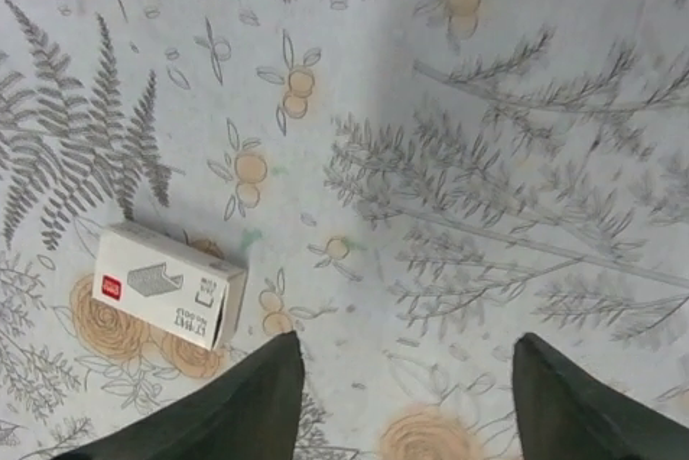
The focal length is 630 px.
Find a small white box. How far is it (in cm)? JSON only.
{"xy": [175, 287], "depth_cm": 23.1}
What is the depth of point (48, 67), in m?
0.238
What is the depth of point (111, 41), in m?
0.228
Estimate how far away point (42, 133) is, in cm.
24.7
